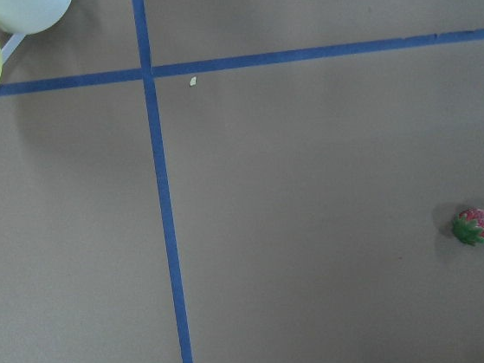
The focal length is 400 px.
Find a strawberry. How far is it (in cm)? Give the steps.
Position in the image: (473, 222)
Edge pixels: (471, 208), (471, 244)
Size in pixels = 244 - 208 = 36 px
Physical size: about 3.3 cm
Distance from the camera = focal length * physical size / size in pixels = 400 * 3.3 / 36 = 36.7 cm
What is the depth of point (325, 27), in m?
0.363
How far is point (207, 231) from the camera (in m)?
0.369
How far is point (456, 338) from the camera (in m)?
0.394
